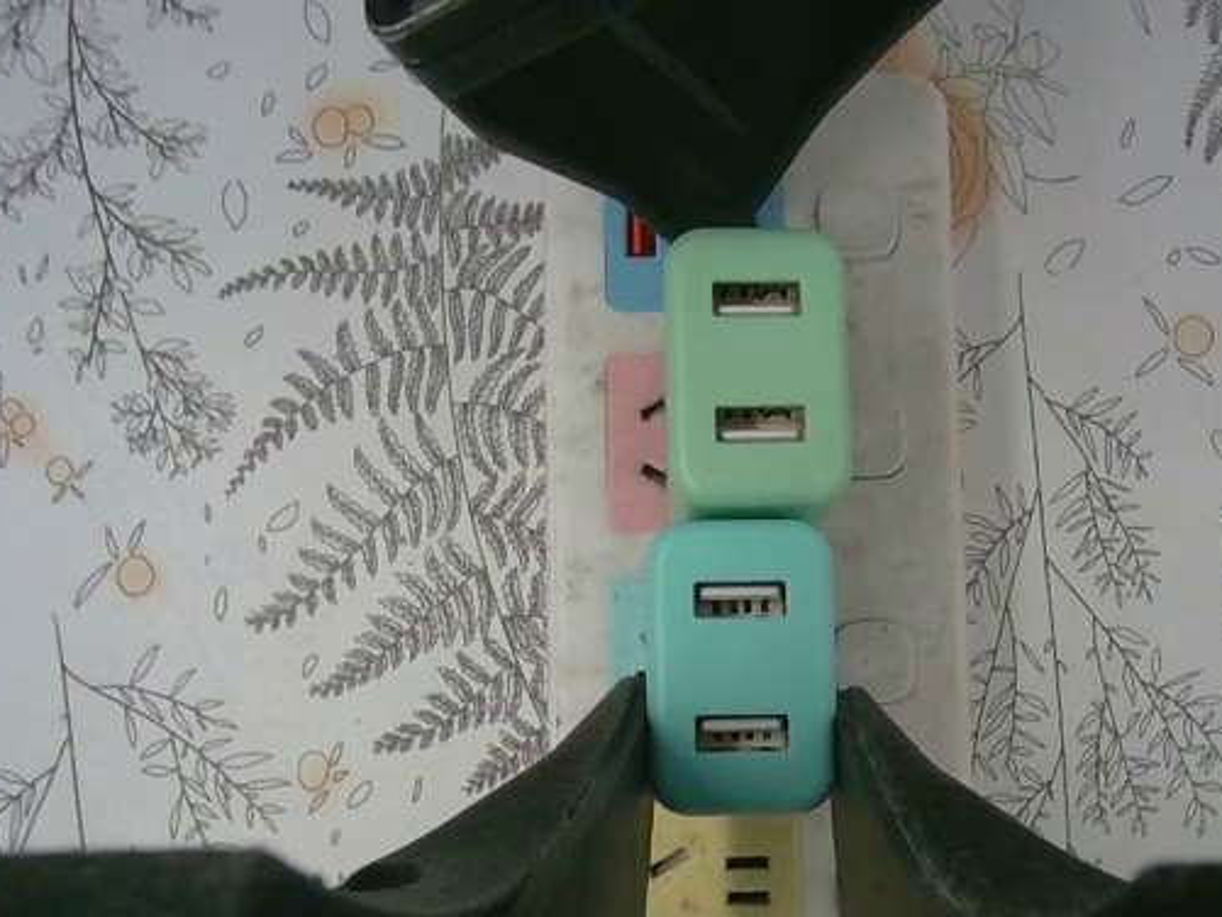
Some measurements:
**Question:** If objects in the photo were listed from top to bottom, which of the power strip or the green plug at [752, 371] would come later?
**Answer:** The power strip.

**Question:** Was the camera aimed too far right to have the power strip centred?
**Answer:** No.

